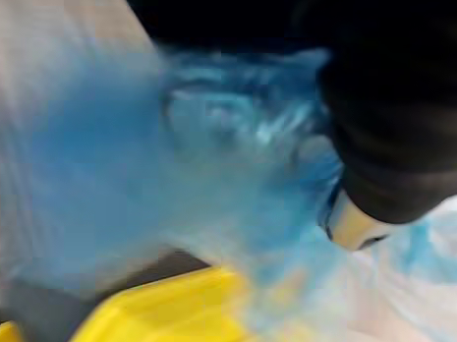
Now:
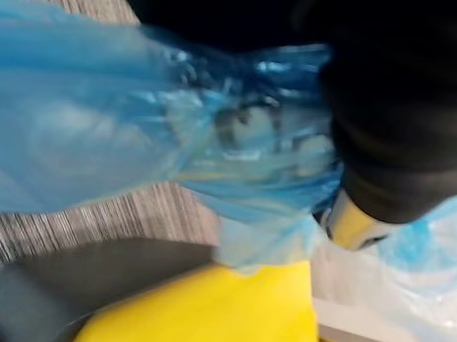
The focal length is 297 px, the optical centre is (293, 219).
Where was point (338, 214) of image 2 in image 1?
on the gripper
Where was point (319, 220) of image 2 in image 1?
on the gripper
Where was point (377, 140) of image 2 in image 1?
on the gripper
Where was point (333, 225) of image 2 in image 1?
on the gripper
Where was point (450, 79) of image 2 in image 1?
on the gripper
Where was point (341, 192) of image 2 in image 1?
on the gripper
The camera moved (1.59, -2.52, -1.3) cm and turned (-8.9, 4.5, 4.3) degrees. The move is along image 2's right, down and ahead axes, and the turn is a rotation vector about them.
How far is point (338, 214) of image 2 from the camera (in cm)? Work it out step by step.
Match in image 1: it moves with the camera, so can't triangulate
Depth ≈ 10.2 cm
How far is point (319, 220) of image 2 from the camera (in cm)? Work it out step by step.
Match in image 1: it moves with the camera, so can't triangulate
Depth ≈ 11.6 cm
